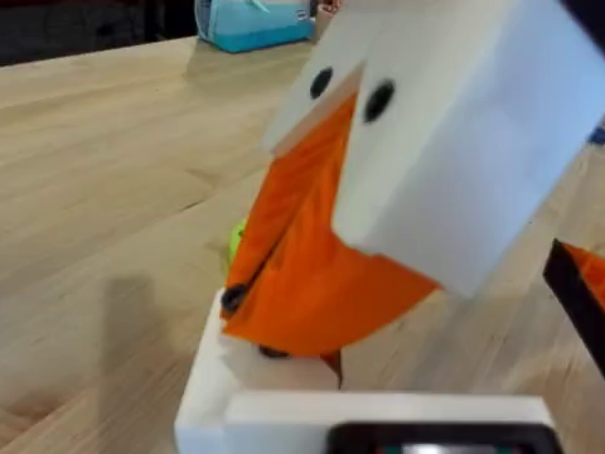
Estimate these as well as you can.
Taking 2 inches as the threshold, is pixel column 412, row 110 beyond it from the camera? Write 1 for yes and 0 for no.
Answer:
1
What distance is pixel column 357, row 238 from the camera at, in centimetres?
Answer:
10.0 centimetres
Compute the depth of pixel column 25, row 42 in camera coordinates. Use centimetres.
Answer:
205.8 centimetres
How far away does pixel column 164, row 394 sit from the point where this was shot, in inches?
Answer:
11.0 inches
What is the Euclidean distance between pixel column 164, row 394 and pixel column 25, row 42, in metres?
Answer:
2.268 metres
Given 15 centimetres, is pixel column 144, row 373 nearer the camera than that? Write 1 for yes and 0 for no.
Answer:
0
